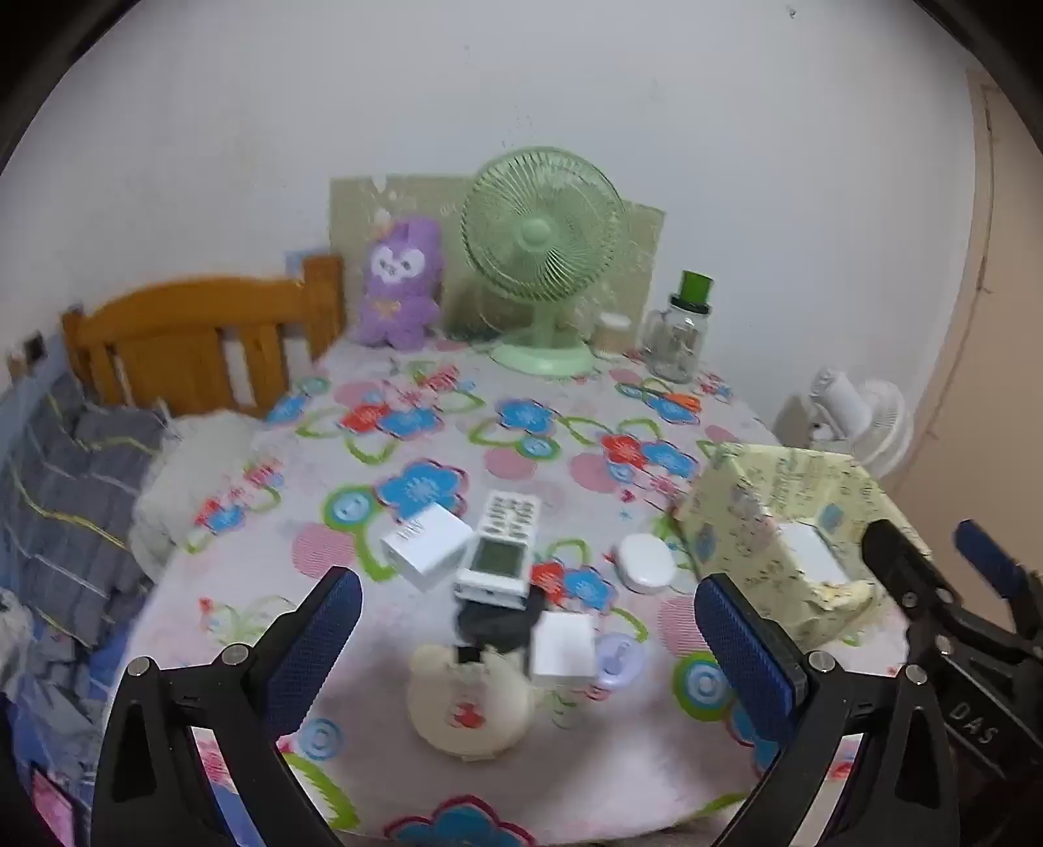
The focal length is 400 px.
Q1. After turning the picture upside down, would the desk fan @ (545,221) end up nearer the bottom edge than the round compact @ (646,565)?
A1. yes

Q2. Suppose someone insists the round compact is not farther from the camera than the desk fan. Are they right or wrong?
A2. right

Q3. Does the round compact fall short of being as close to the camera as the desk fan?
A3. no

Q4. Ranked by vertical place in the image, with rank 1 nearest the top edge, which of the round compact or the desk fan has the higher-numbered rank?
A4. the round compact

